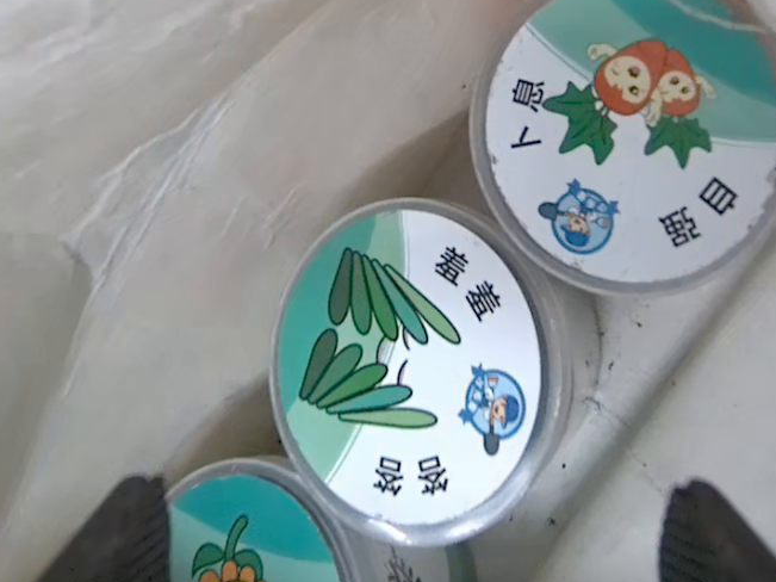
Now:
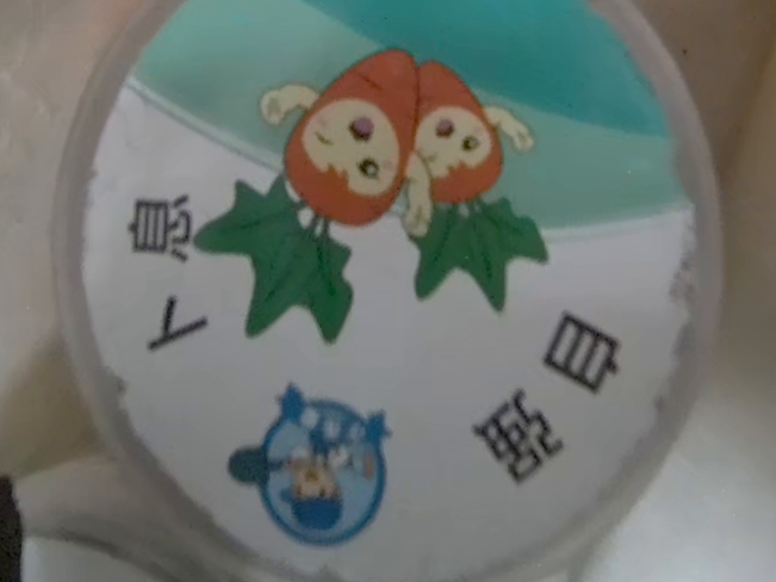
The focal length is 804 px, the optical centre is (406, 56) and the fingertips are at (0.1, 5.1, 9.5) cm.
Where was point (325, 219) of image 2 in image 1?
[608, 108]
